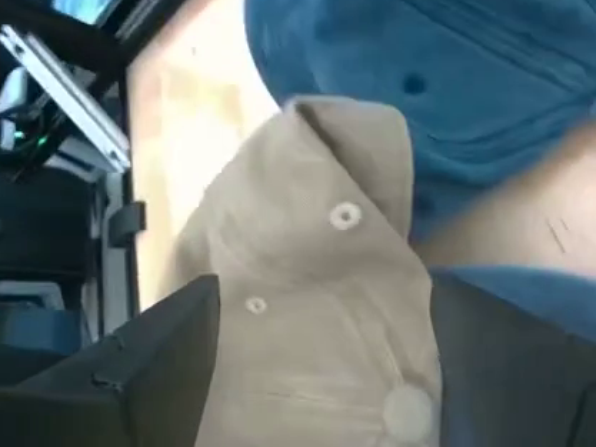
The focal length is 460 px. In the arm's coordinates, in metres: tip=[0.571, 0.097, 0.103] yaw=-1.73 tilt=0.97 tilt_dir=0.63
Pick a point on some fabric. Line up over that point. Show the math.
Fabric: pixel (326, 384)
Spot straight below the gripper: (420, 303)
Offset right in the picture ~ -0.037 m
Offset up in the picture ~ -0.025 m
Picture right, in the arm's axes = (cos(yaw), sin(yaw)) = (cos(-1.73), sin(-1.73)) = (-0.159, -0.987)
Picture up, in the arm's axes = (-sin(yaw), cos(yaw)) = (0.987, -0.159)
Move = offset right * picture right + offset up * picture up = -0.037 * (-0.159, -0.987) + (-0.025) * (0.987, -0.159) = (-0.019, 0.040) m
Target = tip + move = (0.571, 0.097) + (-0.019, 0.040) = (0.552, 0.137) m
Length of the move = sqrt((-0.019)**2 + 0.040**2) = 0.044 m
Lined up before moving (within 0.02 m)? 0.044 >= 0.02, so no
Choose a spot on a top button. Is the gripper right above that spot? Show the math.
Top button: pixel (345, 217)
Spot straight below the gripper: (420, 303)
Offset right in the picture ~ -0.006 m
Offset up in the picture ~ 0.022 m
Picture right, in the arm's axes = (cos(yaw), sin(yaw)) = (cos(-1.73), sin(-1.73)) = (-0.159, -0.987)
Picture up, in the arm's axes = (-sin(yaw), cos(yaw)) = (0.987, -0.159)
Move = offset right * picture right + offset up * picture up = -0.006 * (-0.159, -0.987) + 0.022 * (0.987, -0.159) = (0.023, 0.002) m
Target = tip + move = (0.571, 0.097) + (0.023, 0.002) = (0.594, 0.099) m
Length of the move = sqrt(0.023**2 + 0.002**2) = 0.023 m
Lined up (within 0.02 m)? 0.023 >= 0.02, so no
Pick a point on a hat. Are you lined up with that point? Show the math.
Hat: pixel (479, 40)
Spot straight below the gripper: (420, 303)
Offset right in the picture ~ 0.013 m
Offset up in the picture ~ 0.099 m
Picture right, in the arm's axes = (cos(yaw), sin(yaw)) = (cos(-1.73), sin(-1.73)) = (-0.159, -0.987)
Picture up, in the arm's axes = (-sin(yaw), cos(yaw)) = (0.987, -0.159)
Move = offset right * picture right + offset up * picture up = 0.013 * (-0.159, -0.987) + 0.099 * (0.987, -0.159) = (0.096, -0.029) m
Target = tip + move = (0.571, 0.097) + (0.096, -0.029) = (0.667, 0.068) m
Length of the move = sqrt(0.096**2 + (-0.029)**2) = 0.100 m
Lined up (within 0.02 m)? 0.100 >= 0.02, so no
